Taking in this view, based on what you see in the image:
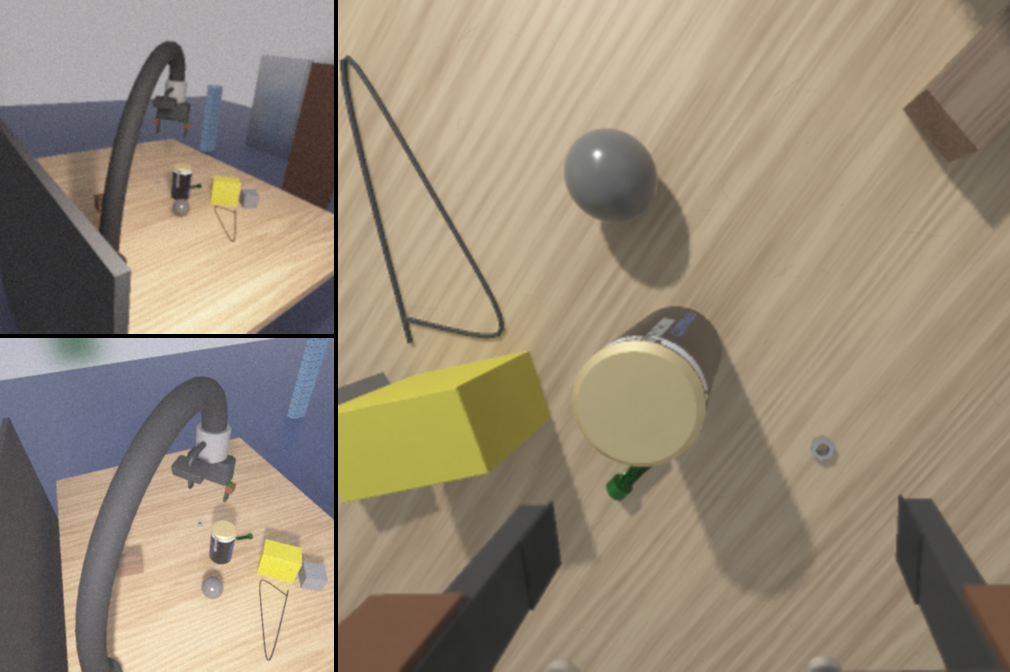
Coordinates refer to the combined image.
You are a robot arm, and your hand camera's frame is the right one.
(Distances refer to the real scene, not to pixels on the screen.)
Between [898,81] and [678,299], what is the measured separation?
0.692ft

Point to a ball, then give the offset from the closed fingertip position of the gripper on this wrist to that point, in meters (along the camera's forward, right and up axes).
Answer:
[611, 176], offset (0.158, -0.047, 0.141)

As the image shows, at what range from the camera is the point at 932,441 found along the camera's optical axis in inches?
12.82

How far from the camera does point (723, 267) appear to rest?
0.33 m

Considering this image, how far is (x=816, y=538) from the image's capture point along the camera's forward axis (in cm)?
35.9

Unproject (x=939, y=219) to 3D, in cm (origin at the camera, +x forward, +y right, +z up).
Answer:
(29.2, 18.8, 8.3)

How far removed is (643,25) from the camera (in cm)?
30.4

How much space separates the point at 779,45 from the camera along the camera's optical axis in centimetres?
29.0

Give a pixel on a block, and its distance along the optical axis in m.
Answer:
(429, 426), 0.291 m

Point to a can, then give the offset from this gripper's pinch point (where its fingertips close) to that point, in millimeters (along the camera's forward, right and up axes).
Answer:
(648, 388), offset (111, -24, 23)

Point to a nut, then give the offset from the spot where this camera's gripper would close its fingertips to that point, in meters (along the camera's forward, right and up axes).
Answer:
(822, 441), offset (0.218, 0.100, -0.032)

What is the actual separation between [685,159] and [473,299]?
185 mm

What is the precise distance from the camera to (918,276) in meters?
0.30

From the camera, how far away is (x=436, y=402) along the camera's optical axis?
0.942 feet

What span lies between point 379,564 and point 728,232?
398 millimetres

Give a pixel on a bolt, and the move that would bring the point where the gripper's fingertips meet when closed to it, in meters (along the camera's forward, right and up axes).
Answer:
[624,482], offset (0.246, -0.048, -0.063)

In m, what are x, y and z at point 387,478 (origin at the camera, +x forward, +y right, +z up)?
(0.303, -0.163, -0.084)

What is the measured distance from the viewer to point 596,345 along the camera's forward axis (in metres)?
0.36
